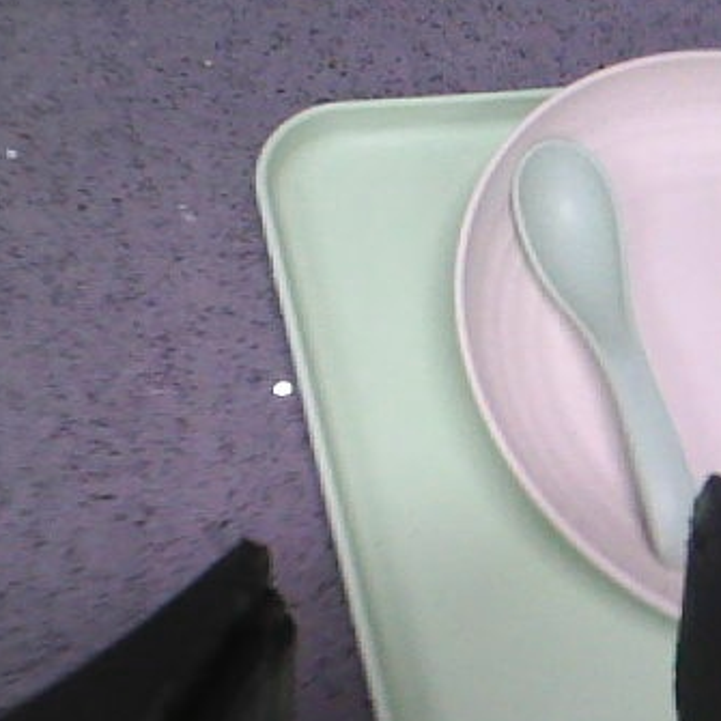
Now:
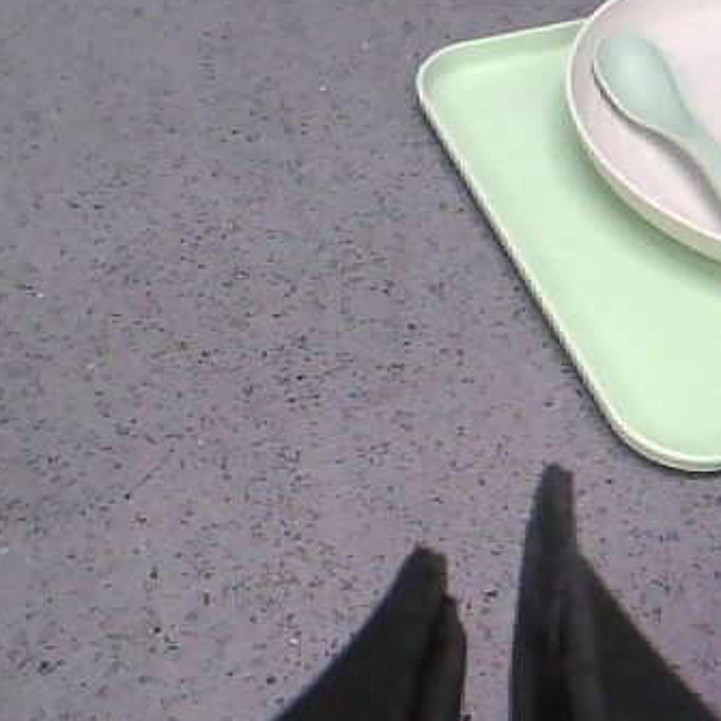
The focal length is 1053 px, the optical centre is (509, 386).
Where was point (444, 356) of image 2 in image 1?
hidden
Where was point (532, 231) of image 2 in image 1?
[370, 452]
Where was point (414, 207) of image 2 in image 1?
[213, 375]
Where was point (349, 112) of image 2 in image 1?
[159, 181]
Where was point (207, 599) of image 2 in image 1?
out of view
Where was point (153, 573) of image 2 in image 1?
out of view
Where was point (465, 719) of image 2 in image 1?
out of view
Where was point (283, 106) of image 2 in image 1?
[63, 151]
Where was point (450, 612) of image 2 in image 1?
on the gripper
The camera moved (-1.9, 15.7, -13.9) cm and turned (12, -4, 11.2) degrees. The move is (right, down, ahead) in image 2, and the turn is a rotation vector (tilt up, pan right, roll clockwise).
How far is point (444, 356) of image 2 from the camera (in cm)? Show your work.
Same point in image 1: hidden, so can't triangulate
Depth ~ 40.6 cm
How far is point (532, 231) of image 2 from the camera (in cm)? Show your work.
Same point in image 1: (370, 452)
Lens distortion: small
Corrected for the turn = (370, 452) rotated by (-12, 4, -11.2) degrees = (478, 697)
Parallax in y = 697 - 231 = 466 px
Pixels from centre = 697 - 386 = 311 px
Depth = (focal length * move down - pixels from centre * move ahead) / parallax = (1053 * 15.7 - 311 * (-13.9)) / 466 = (16532.1 - (-4322.9)) / 466 = 20855 / 466 = 44.8 cm
